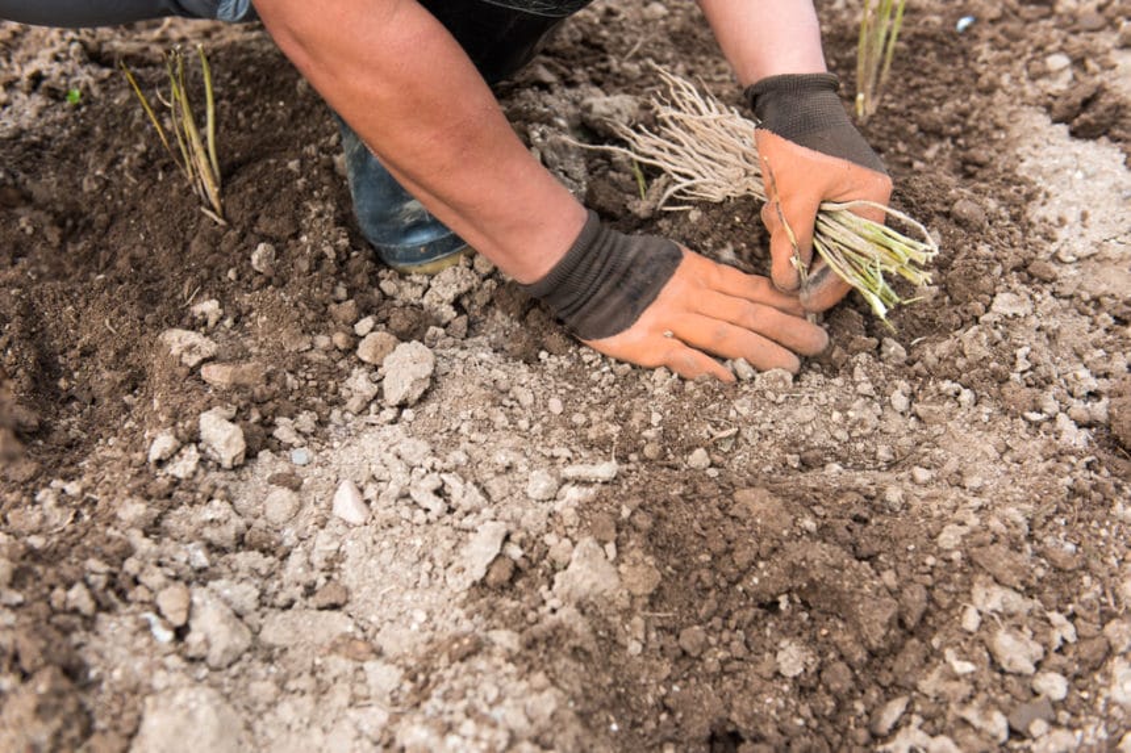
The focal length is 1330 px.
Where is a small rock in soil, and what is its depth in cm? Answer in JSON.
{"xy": [215, 631], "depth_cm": 76.7}
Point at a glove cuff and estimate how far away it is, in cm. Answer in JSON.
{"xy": [606, 279], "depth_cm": 93.4}
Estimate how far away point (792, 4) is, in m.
0.96
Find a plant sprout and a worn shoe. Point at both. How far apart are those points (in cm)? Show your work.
Plant sprout: at (735, 172), depth ≈ 99.2 cm
Worn shoe: at (396, 216), depth ≈ 99.2 cm
Gap in the image plane ≈ 25.4 cm
Depth gap = 99.2 - 99.2 = 0.0 cm
Total distance = √(gap in the image plane² + depth gap²) = √(25.4² + 0.0²) = 25.4 cm
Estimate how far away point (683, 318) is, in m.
0.94
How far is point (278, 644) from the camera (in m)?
0.78
